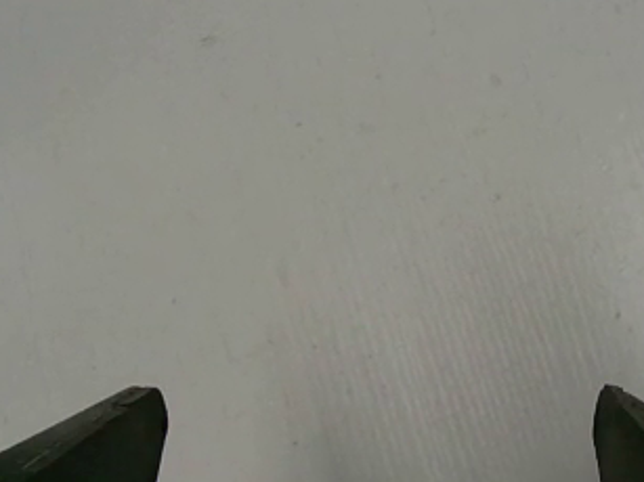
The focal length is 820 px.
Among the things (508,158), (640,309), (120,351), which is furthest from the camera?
(120,351)

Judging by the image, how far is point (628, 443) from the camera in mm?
123

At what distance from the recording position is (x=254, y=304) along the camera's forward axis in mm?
306

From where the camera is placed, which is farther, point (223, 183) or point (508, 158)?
point (223, 183)

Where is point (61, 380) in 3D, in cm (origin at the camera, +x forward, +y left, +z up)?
(33.9, 10.4, -5.7)

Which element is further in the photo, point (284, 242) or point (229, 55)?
point (229, 55)

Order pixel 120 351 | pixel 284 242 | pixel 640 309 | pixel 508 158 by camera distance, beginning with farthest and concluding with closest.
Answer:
pixel 120 351
pixel 284 242
pixel 508 158
pixel 640 309

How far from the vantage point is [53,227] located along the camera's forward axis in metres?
0.36

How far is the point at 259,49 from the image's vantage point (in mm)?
328

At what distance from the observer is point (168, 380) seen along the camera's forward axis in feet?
1.04

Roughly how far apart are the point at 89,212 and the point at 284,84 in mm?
99

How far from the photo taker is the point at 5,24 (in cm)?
39.4

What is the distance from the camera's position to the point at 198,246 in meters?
0.32

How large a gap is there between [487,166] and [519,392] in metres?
0.08

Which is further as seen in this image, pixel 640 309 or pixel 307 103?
pixel 307 103

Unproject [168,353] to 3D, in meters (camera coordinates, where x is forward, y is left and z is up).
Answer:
(0.319, 0.058, -0.043)

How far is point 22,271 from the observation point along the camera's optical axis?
14.19 inches

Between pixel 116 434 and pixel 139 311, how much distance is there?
0.20 meters

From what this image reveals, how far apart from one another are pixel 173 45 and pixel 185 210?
2.75 inches

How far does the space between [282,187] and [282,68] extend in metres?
0.05

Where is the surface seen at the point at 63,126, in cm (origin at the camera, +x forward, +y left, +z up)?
(36.6, 10.8, 4.7)

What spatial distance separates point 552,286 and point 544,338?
1.7cm

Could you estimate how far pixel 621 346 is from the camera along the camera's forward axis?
0.24 metres
